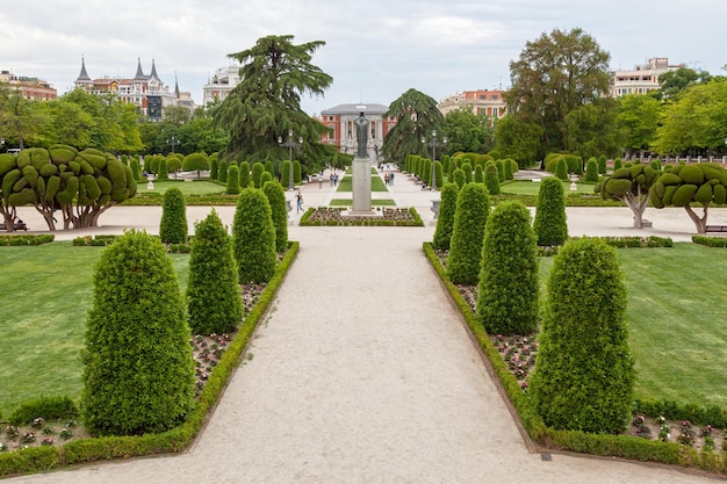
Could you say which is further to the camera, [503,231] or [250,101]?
[250,101]

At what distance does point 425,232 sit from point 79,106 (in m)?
46.9

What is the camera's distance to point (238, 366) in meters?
9.20

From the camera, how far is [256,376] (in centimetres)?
880

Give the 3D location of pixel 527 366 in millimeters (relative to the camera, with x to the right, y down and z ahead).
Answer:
(2154, 1629, 8945)

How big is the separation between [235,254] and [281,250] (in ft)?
12.8

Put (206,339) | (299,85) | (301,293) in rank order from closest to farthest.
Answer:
(206,339), (301,293), (299,85)

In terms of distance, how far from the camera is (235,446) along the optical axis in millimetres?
6809

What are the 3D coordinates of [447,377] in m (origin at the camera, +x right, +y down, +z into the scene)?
(1.08, 1.74, 8.76)

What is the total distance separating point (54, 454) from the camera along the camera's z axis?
20.8 ft

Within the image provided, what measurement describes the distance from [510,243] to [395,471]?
5090 millimetres

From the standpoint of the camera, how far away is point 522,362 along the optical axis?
9117 mm

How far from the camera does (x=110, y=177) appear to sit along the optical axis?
21.7 metres

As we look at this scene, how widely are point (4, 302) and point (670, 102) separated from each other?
213 ft

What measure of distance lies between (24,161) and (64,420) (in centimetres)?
1582

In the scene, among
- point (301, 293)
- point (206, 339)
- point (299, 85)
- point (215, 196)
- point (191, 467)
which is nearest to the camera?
point (191, 467)

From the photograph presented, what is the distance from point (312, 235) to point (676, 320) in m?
12.3

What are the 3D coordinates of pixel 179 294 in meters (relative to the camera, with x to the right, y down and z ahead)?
(-1.95, 0.55, 7.23)

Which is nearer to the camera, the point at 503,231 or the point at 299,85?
the point at 503,231

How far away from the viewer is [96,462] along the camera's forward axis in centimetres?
648

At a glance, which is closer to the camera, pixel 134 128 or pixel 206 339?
pixel 206 339

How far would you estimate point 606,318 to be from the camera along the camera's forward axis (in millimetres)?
6828

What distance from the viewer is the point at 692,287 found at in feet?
45.2
